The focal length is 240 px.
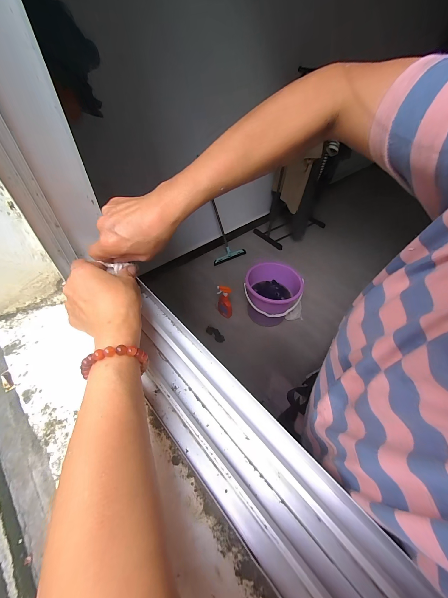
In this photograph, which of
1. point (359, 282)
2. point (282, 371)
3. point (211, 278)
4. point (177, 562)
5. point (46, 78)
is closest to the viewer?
point (177, 562)

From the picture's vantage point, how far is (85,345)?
28.1 cm

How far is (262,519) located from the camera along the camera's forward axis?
6.94 inches

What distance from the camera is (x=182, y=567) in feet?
0.563

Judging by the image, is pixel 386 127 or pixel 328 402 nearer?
pixel 386 127

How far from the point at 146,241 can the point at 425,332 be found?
10.01 inches

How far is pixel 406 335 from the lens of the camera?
174 mm

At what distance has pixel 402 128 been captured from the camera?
187 millimetres

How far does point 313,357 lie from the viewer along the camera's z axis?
1490 mm

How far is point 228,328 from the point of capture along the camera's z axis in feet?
4.944

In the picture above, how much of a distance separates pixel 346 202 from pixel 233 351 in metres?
1.883

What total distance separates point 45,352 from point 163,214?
0.208 m

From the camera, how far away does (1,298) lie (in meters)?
0.284

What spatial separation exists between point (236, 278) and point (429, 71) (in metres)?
1.629

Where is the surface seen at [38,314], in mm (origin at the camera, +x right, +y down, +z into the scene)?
(-235, 19, 301)

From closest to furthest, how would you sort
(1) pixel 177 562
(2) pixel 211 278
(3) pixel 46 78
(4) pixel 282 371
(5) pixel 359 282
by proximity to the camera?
(1) pixel 177 562 → (3) pixel 46 78 → (4) pixel 282 371 → (2) pixel 211 278 → (5) pixel 359 282

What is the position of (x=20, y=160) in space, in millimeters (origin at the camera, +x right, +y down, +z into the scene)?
(-195, -133, 227)

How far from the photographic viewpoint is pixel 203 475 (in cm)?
20.1

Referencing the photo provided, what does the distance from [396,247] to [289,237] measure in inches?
34.99

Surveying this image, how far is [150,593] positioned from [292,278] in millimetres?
1462

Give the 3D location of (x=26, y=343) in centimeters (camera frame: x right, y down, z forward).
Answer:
(-23.3, 5.3, 27.9)

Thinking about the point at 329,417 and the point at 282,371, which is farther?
the point at 282,371

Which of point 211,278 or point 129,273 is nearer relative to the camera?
point 129,273
